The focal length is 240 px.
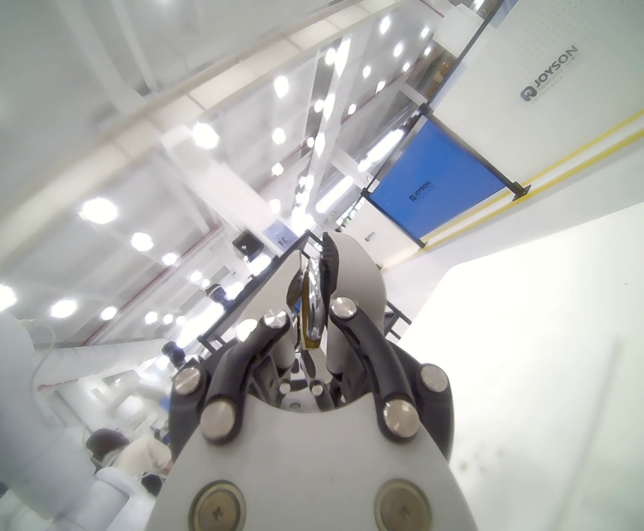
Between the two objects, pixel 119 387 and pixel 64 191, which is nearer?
pixel 64 191

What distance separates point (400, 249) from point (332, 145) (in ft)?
11.321

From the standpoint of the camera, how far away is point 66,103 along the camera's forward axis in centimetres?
228.6

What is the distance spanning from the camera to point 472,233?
231.7 cm

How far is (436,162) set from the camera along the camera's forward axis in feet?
7.840

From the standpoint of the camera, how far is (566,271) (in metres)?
0.337

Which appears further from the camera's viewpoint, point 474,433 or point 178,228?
point 178,228

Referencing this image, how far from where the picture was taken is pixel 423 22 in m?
5.557

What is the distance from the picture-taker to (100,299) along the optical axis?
4.447 m

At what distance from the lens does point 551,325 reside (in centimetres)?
30.0

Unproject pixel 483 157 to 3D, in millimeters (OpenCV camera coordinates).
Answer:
(1459, -844, 2083)

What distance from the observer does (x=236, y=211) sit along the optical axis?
3.260 m

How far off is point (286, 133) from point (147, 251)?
3.633 meters

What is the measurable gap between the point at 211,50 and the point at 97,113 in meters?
1.636

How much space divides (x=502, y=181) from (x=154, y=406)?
7636mm

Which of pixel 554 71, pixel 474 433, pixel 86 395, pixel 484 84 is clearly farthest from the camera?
pixel 86 395

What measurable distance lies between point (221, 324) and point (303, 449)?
4.234ft

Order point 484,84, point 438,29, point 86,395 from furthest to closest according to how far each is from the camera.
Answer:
point 438,29 → point 86,395 → point 484,84

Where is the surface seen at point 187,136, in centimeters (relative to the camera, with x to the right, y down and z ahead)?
(-157.1, -140.3, 284.0)

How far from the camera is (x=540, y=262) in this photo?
39.5 cm

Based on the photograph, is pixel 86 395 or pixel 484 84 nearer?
pixel 484 84

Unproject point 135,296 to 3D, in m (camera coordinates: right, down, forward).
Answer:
(-4.052, 0.960, 5.195)

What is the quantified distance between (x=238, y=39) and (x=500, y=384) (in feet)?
14.878
